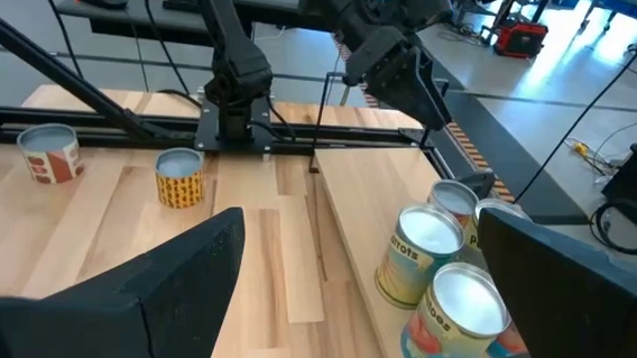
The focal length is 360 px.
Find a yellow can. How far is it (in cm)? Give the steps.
Pixel: (179, 161)
Edges: (179, 148), (179, 208)
Size in the image = 208 - 148 = 60 px
Actual size ≈ 8.6 cm
Depth = focal length · actual size / size in the image = 360 · 8.6 / 60 = 51.6 cm
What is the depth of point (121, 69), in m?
2.357
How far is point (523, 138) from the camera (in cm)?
263.1
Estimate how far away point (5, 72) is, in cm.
208.4
